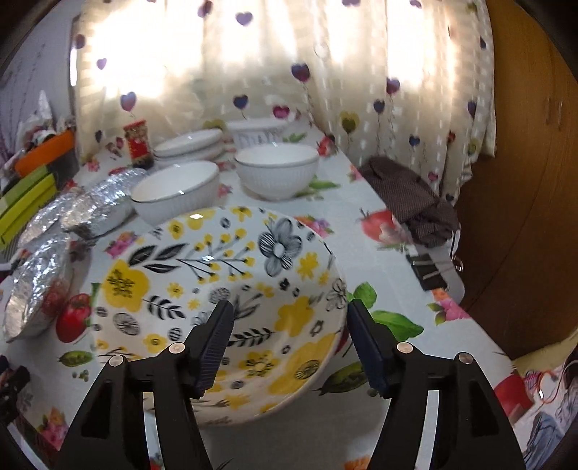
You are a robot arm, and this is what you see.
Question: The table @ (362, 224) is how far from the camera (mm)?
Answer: 262 millimetres

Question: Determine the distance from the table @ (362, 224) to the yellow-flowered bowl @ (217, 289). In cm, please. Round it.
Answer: 18 centimetres

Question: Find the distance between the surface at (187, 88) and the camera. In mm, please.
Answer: 477 millimetres

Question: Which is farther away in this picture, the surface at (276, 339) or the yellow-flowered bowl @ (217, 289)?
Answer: the yellow-flowered bowl @ (217, 289)

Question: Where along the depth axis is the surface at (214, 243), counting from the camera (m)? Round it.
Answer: 0.20 metres

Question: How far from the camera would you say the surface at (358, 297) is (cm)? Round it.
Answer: 18 centimetres

